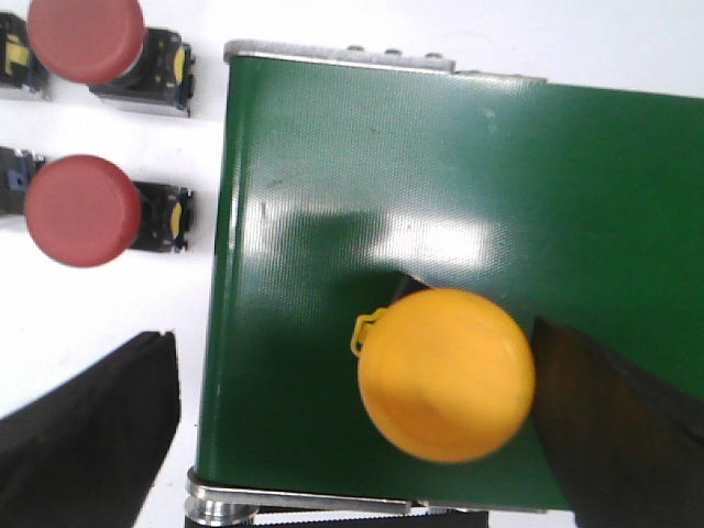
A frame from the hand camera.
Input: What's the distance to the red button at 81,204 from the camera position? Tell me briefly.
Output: Its depth is about 18.3 centimetres.
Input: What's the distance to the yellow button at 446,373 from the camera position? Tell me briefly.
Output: Its depth is about 11.9 centimetres.
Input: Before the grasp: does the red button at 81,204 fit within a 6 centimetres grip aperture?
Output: yes
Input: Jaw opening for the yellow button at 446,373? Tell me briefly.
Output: Somewhere near 3.9 centimetres.
